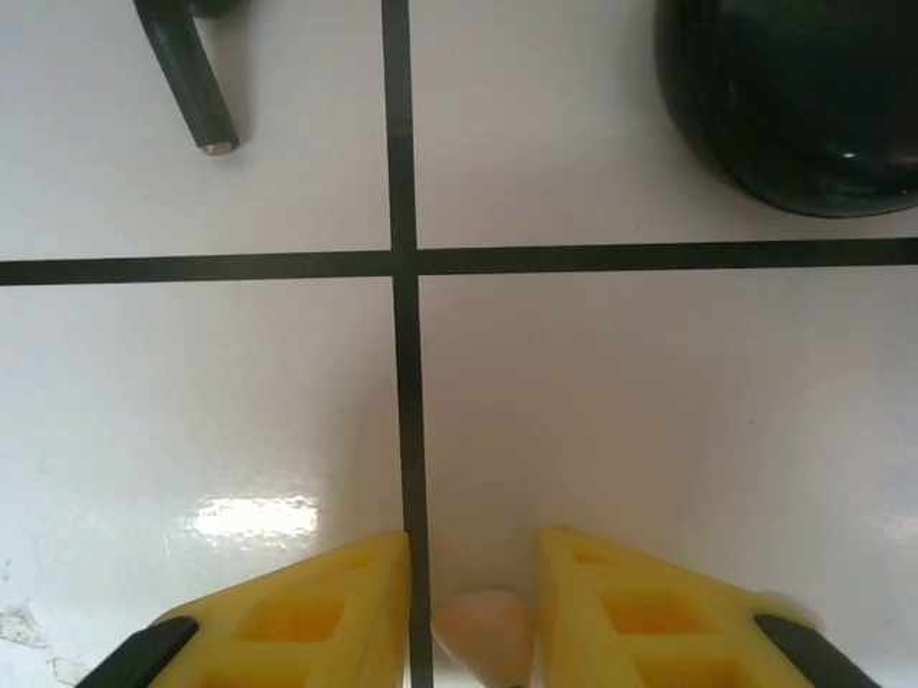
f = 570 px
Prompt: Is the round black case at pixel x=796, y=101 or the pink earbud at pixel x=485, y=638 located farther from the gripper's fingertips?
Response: round black case

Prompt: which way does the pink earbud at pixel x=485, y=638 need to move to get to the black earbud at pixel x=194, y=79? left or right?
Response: left

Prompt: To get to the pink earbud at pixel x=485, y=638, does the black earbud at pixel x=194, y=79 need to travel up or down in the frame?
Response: down

